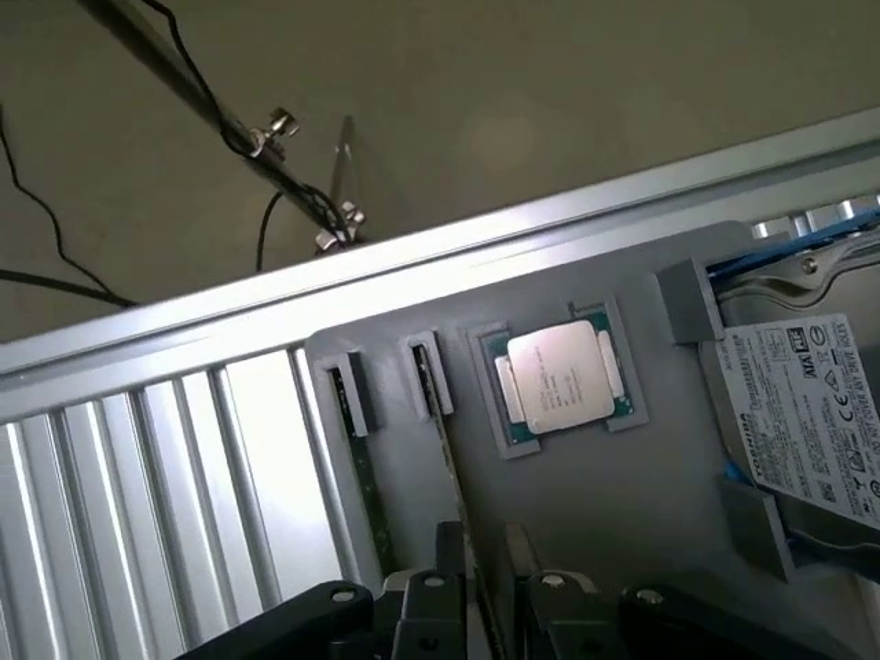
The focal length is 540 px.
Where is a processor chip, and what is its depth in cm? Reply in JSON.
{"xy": [560, 377], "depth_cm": 22.6}
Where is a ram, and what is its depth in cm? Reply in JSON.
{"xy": [447, 454], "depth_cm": 21.9}
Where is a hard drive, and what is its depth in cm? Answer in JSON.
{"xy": [813, 414], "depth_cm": 16.4}
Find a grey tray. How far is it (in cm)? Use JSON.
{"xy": [618, 509], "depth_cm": 23.5}
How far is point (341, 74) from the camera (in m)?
1.17
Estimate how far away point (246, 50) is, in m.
1.18
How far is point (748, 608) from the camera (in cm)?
23.0
